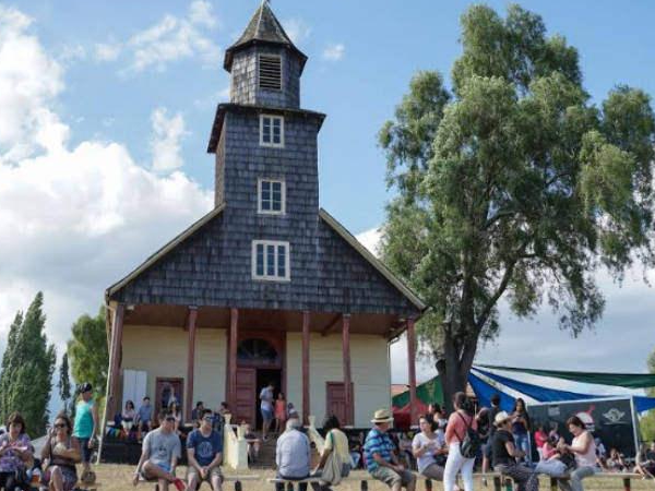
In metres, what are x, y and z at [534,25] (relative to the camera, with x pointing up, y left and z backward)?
(8.11, -7.62, -28.10)

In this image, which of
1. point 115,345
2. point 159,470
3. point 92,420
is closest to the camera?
point 159,470

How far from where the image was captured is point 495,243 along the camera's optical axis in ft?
86.5

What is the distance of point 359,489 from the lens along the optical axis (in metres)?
13.1

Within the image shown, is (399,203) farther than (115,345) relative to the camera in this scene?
Yes

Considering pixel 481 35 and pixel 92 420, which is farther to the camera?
pixel 481 35

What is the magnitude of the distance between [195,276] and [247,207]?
109 inches

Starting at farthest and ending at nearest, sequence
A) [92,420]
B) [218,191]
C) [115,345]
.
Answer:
1. [218,191]
2. [115,345]
3. [92,420]

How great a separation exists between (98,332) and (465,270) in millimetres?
23457

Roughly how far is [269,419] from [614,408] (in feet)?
29.3

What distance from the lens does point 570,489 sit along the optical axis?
10.7 meters

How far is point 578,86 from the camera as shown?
27.2m

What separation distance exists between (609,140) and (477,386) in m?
9.46

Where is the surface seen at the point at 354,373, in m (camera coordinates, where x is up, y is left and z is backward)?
(-4.26, -0.88, -25.15)

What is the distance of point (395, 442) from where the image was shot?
17.7 metres

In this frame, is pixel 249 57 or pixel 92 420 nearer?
pixel 92 420

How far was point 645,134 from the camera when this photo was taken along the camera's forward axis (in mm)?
26141

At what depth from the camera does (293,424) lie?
10456mm

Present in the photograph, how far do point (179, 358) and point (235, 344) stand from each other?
3.75m

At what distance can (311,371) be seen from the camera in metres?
25.0

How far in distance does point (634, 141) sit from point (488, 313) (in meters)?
7.56

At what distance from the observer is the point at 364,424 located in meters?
24.7

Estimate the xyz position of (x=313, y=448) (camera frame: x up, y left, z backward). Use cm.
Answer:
(-480, 32, -1783)
